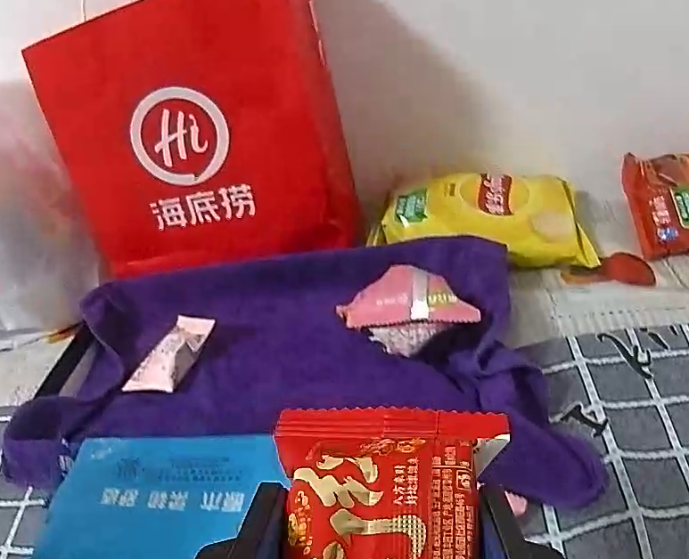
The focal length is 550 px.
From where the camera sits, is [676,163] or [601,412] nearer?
[601,412]

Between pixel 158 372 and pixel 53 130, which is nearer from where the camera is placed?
pixel 158 372

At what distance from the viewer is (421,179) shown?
514 millimetres

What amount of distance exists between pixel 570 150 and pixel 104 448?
1.549ft

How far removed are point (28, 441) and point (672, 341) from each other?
44.0 cm

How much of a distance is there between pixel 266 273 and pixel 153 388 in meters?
0.136

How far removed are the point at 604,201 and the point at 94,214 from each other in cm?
49.3

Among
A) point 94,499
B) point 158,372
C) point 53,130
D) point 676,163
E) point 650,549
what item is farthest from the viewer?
point 676,163

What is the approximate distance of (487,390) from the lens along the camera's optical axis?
11.23 inches

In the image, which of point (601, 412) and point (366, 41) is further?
point (366, 41)

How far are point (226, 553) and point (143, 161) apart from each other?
399 mm

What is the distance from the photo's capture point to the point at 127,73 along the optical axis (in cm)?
38.2

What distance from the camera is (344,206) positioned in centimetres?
45.9

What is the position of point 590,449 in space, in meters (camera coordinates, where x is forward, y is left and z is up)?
(0.265, -0.133, -0.089)

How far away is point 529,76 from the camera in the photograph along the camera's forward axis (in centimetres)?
46.4

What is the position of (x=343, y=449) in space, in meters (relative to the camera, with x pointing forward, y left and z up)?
(0.110, 0.000, -0.035)

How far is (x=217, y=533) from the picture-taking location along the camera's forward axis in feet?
0.693

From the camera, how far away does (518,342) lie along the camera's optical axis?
360 mm

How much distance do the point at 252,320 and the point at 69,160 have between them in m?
0.218

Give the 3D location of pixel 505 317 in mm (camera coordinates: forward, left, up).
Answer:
(323, -98, -22)

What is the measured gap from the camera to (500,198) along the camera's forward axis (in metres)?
0.462

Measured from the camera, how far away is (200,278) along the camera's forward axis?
18.39 inches

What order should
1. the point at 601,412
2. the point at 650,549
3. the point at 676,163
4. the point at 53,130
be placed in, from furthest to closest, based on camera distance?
1. the point at 676,163
2. the point at 53,130
3. the point at 601,412
4. the point at 650,549
